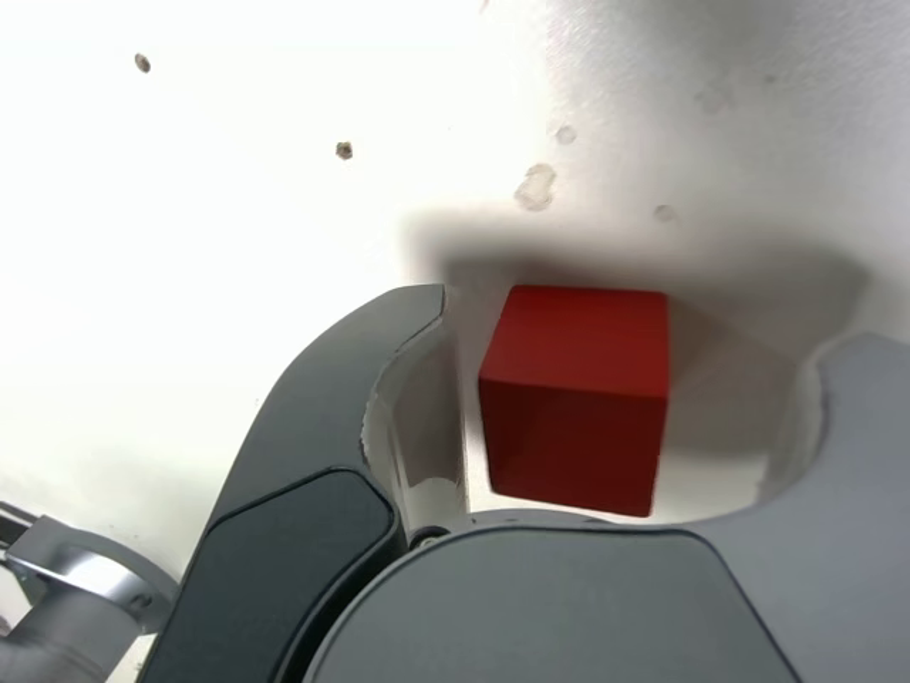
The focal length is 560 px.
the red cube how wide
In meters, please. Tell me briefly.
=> Something like 0.038 m.
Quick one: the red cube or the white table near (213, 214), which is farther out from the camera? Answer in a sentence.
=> The white table is the more distant one.
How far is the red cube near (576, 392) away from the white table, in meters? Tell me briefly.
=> 0.122 m or so.
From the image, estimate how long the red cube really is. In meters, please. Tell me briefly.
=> Looks like 0.053 m.
